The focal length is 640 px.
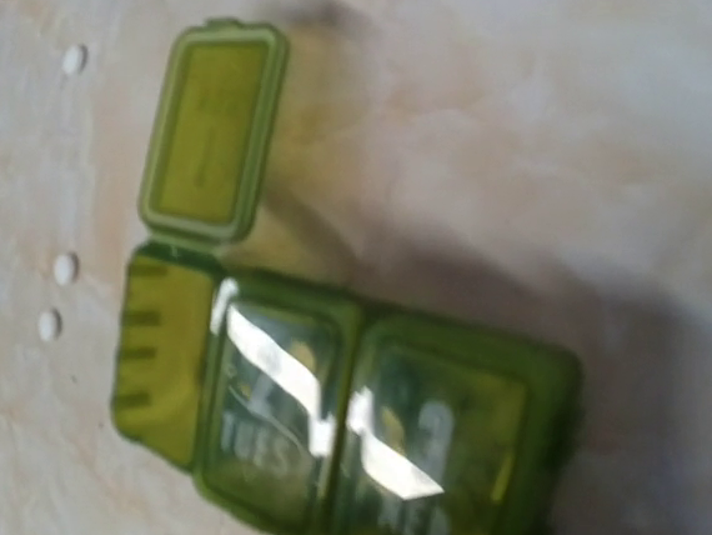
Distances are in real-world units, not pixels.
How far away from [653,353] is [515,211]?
0.103 ft

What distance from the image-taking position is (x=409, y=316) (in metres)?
0.088

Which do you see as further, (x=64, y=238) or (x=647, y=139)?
(x=64, y=238)

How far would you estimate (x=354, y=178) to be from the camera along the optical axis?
0.393ft

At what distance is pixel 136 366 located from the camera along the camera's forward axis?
12.0cm

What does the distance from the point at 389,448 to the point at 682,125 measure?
0.209ft

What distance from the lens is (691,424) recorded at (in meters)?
0.086

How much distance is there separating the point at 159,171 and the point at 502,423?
0.082 m

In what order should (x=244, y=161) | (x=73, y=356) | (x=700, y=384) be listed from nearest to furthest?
(x=700, y=384) → (x=244, y=161) → (x=73, y=356)

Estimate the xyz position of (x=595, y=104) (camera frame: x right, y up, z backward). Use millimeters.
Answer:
(38, 26, -95)

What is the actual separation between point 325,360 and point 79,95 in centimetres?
13.0

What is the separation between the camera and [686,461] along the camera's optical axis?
8.6 cm

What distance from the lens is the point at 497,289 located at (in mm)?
103

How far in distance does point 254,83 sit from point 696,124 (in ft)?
0.242

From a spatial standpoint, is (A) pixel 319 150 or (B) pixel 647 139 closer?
(B) pixel 647 139

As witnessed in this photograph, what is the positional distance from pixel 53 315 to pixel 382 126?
0.390 ft

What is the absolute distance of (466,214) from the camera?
107 mm

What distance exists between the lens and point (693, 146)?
87mm

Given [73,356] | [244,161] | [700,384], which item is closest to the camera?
[700,384]

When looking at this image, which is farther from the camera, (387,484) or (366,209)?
(366,209)

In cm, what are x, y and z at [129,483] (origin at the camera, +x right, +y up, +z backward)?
(-5.9, -5.6, -15.6)

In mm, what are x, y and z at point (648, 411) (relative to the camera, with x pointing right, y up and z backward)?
(44, -22, -89)

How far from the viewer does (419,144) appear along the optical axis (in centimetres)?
11.2
